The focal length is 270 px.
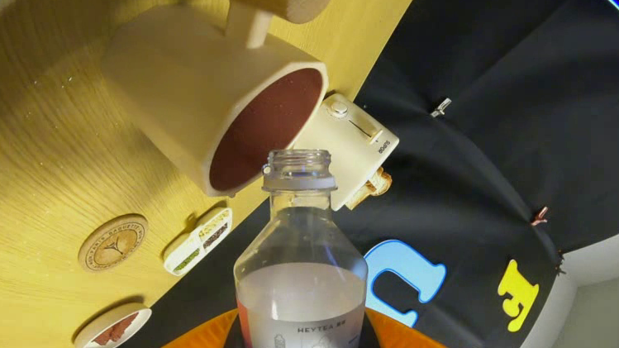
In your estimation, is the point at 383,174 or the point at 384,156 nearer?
the point at 384,156

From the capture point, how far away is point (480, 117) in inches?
37.38

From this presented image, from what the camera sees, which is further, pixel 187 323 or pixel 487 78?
pixel 487 78

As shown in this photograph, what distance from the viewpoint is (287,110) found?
14.3cm

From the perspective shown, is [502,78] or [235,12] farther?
[502,78]

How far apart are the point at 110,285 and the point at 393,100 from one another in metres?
1.157

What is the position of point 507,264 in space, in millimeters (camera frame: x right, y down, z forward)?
(824, 405, 841)

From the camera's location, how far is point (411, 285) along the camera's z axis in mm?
734

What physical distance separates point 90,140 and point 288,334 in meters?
0.179

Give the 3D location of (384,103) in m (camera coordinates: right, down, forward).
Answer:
(0.311, -0.340, 1.069)

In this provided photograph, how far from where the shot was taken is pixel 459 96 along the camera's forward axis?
3.041 ft

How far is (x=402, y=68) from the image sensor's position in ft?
3.252

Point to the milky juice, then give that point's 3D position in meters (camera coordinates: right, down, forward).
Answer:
(300, 319), at (-0.003, 0.062, 0.087)

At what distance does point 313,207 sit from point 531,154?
3.952ft

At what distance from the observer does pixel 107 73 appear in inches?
4.33

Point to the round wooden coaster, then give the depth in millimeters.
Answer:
(113, 243), 210 millimeters

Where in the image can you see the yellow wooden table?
[19, 138]

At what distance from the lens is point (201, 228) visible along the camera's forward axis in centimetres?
35.7

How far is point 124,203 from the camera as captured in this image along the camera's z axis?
0.207 m

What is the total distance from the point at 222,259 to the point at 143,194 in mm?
496
